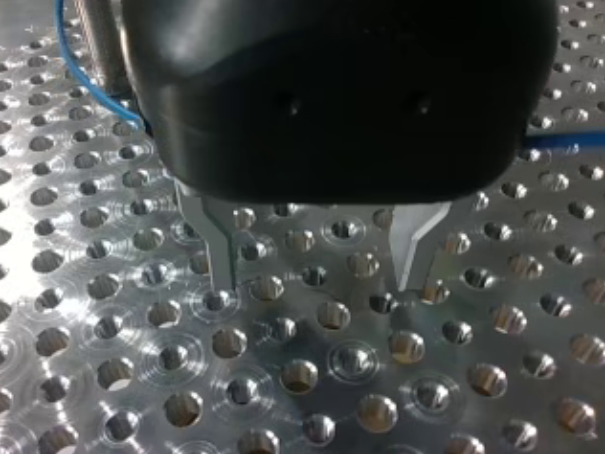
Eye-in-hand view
Estimate the distance that separates the spot at (194, 426) and the post at (94, 43). [millimeters] A rough figure will do. Write numbers in words.
Answer: one hundred forty-four millimetres
How far is the post at (94, 43) from me, looking through this camera in millimeters? A rough figure will do. Write numbers in words.
Answer: two hundred eight millimetres
Please give distance of the spot at (81, 309) from the spot at (92, 173). [millimeters] A rough figure will do. Write numbers in words.
Answer: fifty-six millimetres
The spot at (374, 340) to the spot at (521, 395), how far in millimeters? A rough figure will do. Write numbers in words.
Answer: thirty-six millimetres
Along the viewing direction, how far away is the spot at (194, 426) in millimeters? A rough figure will do. Write numbers in words.
Answer: one hundred thirty-two millimetres
The spot at (81, 309) is how far from the camera in millimeters? A rough figure will do. Write numbers in words.
Answer: one hundred fifty-four millimetres
How far is the spot at (33, 188) located from the spot at (161, 265) in millimeters? A rough figure will do. Write numbers in words.
Answer: fifty-seven millimetres
Estimate the camera's range to the spot at (33, 188). [millimeters] A rough figure will do. Write numbers in words.
Answer: one hundred eighty-six millimetres
